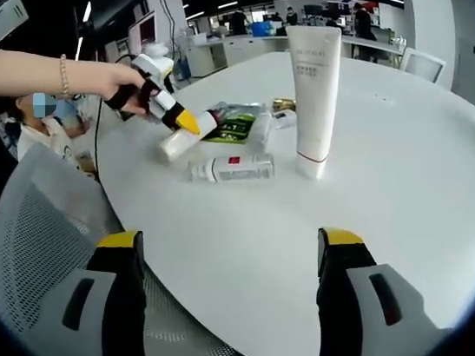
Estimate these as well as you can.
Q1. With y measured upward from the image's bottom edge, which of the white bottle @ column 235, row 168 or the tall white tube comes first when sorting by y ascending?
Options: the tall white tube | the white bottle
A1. the white bottle

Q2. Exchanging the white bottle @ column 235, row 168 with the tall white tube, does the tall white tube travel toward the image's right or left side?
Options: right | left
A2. left

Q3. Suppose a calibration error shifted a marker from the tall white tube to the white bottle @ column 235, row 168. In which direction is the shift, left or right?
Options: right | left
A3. left

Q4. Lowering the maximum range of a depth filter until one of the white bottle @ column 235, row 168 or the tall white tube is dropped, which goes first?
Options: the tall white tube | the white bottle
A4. the white bottle

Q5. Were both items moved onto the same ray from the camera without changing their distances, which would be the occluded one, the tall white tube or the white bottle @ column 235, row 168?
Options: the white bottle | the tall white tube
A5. the white bottle

